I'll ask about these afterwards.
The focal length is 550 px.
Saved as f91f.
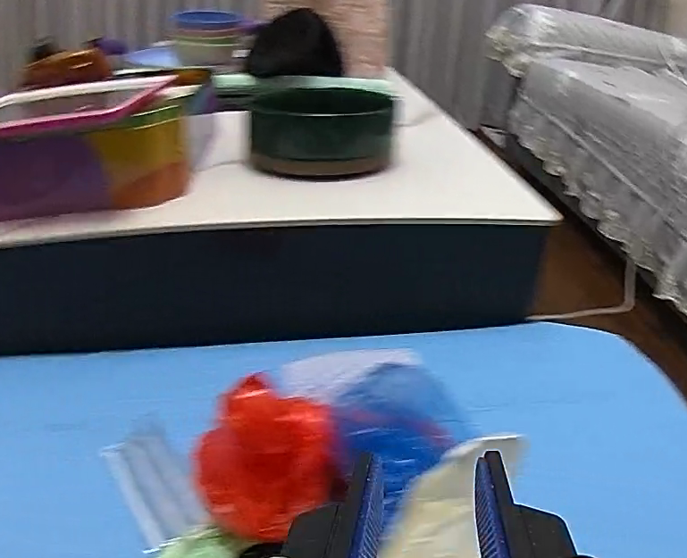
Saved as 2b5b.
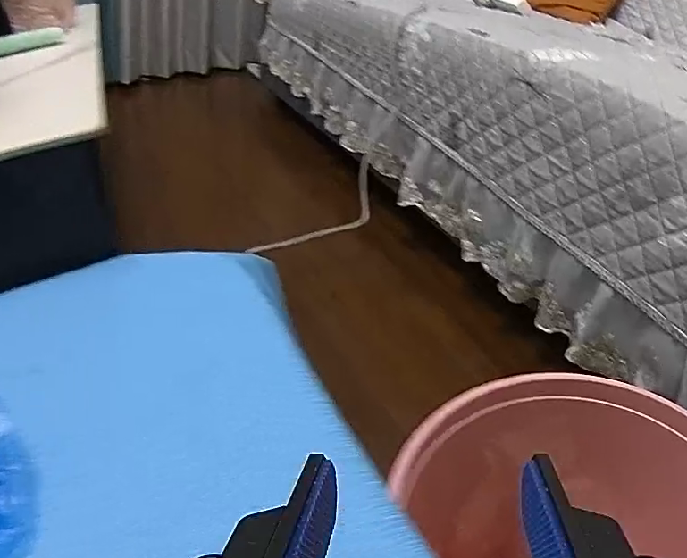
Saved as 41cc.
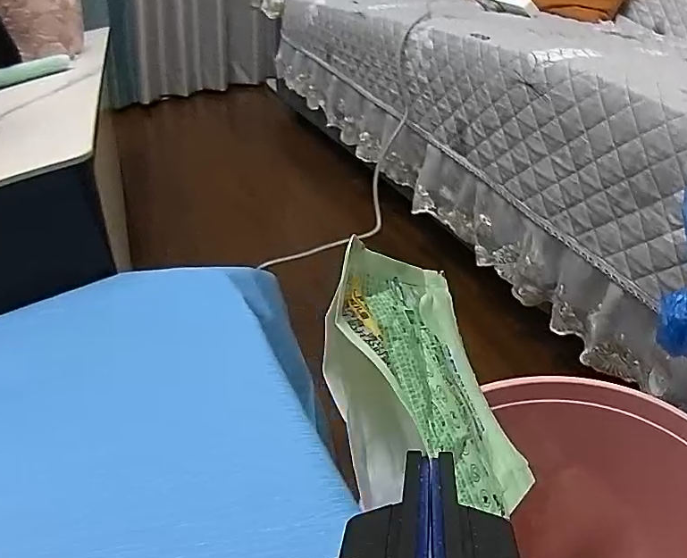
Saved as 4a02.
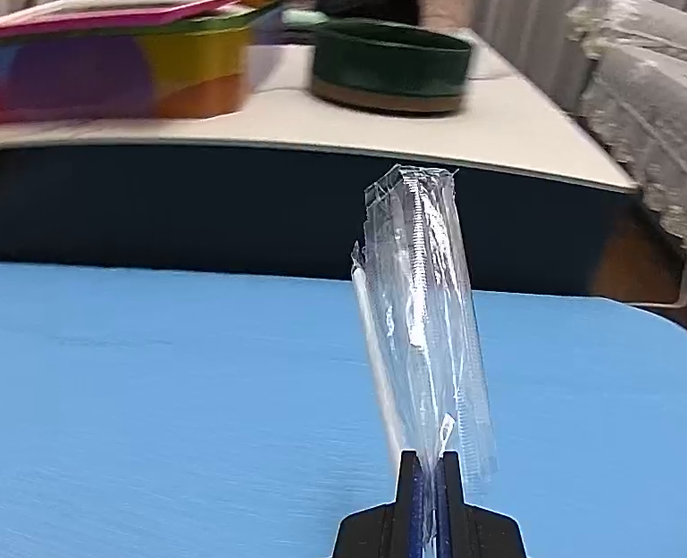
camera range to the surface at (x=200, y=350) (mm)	328
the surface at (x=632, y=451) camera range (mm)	275
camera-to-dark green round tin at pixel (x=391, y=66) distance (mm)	404
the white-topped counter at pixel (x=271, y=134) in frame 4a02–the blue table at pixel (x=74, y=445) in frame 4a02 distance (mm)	231
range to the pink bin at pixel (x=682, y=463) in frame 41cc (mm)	298
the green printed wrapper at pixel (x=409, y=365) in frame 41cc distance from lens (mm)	142
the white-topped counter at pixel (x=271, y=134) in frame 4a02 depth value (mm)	364
